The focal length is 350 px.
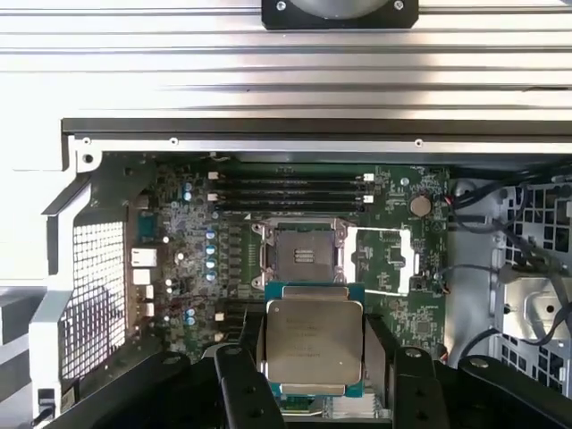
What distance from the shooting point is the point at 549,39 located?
0.190m

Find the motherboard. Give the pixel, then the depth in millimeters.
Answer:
(402,313), 356 millimeters

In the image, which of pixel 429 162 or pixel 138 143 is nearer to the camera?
pixel 138 143

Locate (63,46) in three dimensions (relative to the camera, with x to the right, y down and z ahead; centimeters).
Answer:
(-12.4, -9.6, 19.4)

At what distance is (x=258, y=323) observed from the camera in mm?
146

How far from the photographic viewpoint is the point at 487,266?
14.49 inches

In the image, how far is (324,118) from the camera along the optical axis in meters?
0.197

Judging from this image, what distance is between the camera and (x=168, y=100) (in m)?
0.196

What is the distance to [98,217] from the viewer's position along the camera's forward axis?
27.0 centimetres

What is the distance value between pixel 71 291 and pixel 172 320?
0.151 m

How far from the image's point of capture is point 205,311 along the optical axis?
0.355 meters

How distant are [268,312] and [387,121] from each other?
0.401ft

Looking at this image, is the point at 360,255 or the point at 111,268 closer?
the point at 111,268

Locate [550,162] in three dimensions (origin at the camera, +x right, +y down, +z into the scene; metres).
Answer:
(0.246, -0.053, 0.327)

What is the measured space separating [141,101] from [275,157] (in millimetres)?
159

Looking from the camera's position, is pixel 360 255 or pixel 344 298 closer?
pixel 344 298

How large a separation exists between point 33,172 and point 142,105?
75 millimetres

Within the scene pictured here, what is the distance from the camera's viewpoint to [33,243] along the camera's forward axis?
1.240 feet
